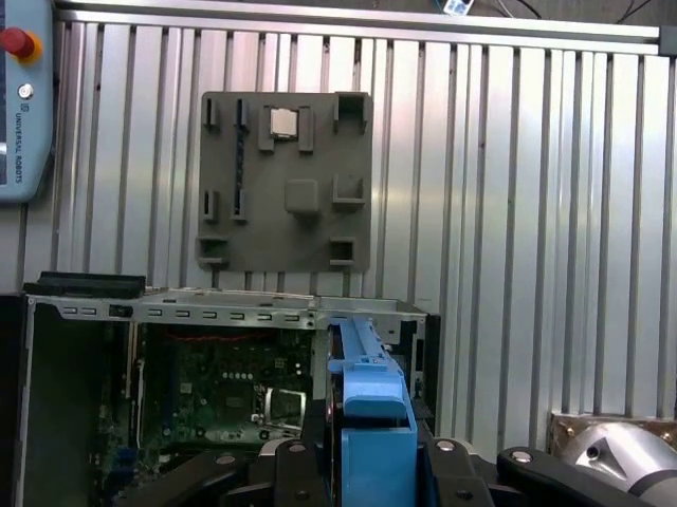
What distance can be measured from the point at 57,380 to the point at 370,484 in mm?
387

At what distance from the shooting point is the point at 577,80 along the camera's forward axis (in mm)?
525

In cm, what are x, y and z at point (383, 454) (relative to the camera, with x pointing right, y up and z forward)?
(1.4, -5.6, 12.0)

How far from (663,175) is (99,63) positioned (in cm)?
72.2

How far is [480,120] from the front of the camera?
20.69 inches

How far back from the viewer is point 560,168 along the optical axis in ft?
1.710

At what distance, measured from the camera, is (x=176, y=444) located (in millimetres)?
485

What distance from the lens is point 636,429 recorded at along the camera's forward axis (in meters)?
0.491

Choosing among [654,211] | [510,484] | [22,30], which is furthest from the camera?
[654,211]

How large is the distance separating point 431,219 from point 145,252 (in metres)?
0.352

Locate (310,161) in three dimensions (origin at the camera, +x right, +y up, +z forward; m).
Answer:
(-0.031, 0.117, 0.506)

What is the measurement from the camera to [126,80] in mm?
515

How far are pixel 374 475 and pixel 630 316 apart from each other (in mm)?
537

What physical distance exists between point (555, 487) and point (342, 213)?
0.423 metres

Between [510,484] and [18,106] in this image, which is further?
[18,106]

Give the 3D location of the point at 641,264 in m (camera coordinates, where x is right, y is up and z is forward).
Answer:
(0.383, -0.008, 0.520)

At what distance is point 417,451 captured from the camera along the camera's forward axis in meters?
0.122

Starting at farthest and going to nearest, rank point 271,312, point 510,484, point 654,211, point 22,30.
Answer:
point 654,211
point 22,30
point 271,312
point 510,484

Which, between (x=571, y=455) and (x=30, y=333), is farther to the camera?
(x=571, y=455)

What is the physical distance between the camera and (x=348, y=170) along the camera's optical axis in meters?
0.507

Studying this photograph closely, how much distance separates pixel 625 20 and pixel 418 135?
139.8cm

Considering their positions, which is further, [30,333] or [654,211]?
[654,211]

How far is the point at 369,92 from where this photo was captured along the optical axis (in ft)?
1.706
